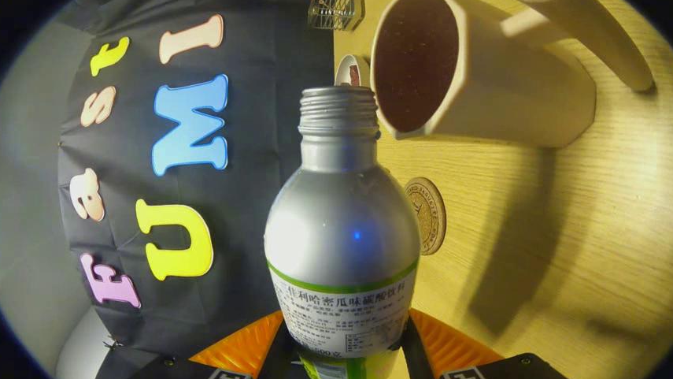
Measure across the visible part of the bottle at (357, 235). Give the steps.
True size: about 5.7 cm
Endpoints: (266, 258), (416, 221)
Apparent size = sqrt((416 - 266)^2 + (258 - 221)^2) = 154 px
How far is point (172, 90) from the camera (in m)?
0.615
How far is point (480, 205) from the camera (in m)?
0.209
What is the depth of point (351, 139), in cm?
8.0
